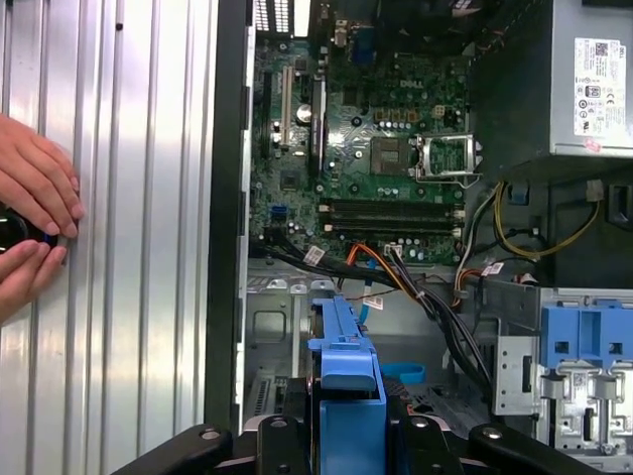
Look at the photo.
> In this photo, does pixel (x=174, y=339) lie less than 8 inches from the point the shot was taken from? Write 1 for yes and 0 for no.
0
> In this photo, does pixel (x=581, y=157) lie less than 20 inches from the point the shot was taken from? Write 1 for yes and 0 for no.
1
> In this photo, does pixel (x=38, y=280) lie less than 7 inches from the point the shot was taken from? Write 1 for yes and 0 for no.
0
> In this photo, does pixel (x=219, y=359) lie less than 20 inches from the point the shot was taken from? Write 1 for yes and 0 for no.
1
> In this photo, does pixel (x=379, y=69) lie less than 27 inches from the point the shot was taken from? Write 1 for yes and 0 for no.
1
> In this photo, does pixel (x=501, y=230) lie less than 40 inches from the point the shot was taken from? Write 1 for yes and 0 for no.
1
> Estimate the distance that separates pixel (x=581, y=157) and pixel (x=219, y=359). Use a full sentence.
Pixel (x=219, y=359) lies at a distance from pixel (x=581, y=157) of about 12.7 inches.
